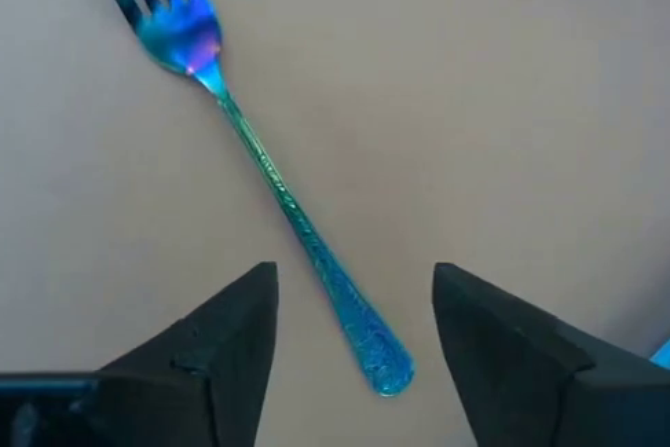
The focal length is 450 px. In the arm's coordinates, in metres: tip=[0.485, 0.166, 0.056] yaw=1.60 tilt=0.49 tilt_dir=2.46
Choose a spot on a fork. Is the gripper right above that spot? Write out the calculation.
Fork: at (179, 29)
Spot straight below the gripper: (308, 263)
Gap right in the image ≈ -0.041 m
Gap up in the image ≈ 0.070 m
Image right, in the arm's axes = (cos(yaw), sin(yaw)) = (cos(1.60), sin(1.60)) = (-0.029, 1.000)
Image up, in the arm's axes = (-sin(yaw), cos(yaw)) = (-1.000, -0.029)
Move = gap right * image right + gap up * image up = -0.041 * (-0.029, 1.000) + 0.070 * (-1.000, -0.029) = (-0.069, -0.043) m
Target = tip + move = (0.485, 0.166) + (-0.069, -0.043) = (0.416, 0.123) m
Distance to move = sqrt((-0.069)^2 + (-0.043)^2) = 0.081 m
Lined up (within 0.02 m)? 0.081 >= 0.02, so no
